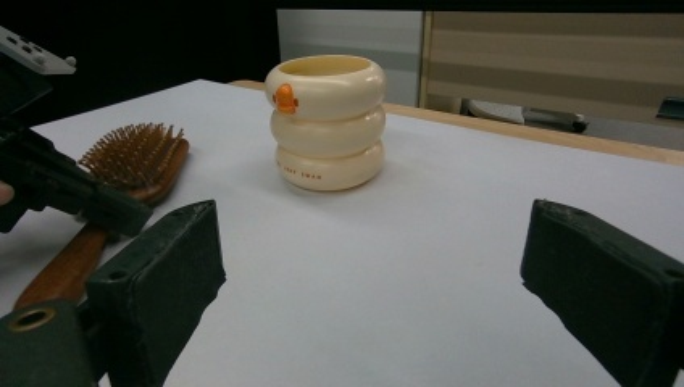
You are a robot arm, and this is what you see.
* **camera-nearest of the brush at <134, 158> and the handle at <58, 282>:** handle
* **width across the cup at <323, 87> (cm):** 9.7
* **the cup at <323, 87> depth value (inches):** 10.2
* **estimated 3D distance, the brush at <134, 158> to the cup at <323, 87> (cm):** 18.3
